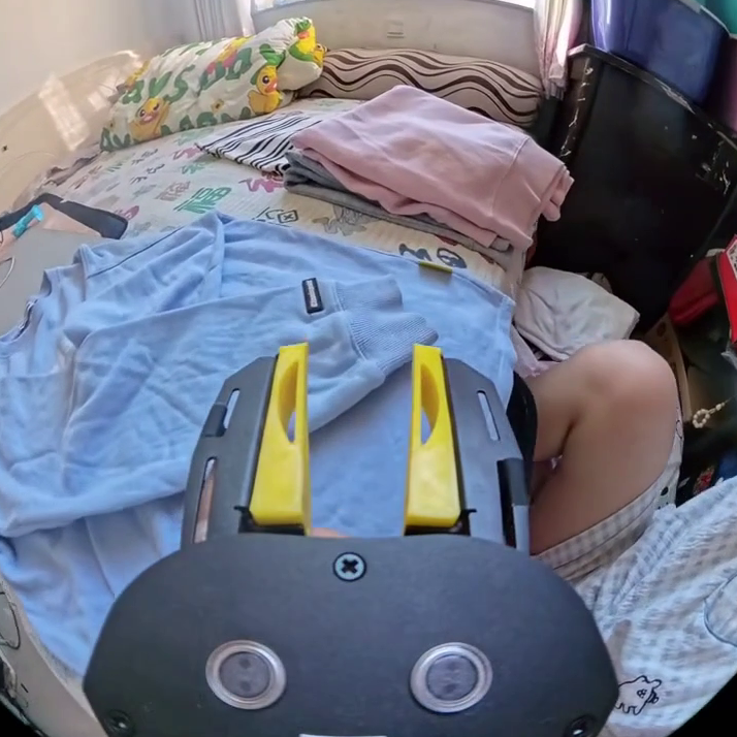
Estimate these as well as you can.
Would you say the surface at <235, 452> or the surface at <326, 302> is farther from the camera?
surface at <326, 302>
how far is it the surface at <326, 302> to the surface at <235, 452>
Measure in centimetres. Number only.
23.4
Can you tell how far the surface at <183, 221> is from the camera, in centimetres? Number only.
41.3
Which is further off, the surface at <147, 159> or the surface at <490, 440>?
surface at <147, 159>
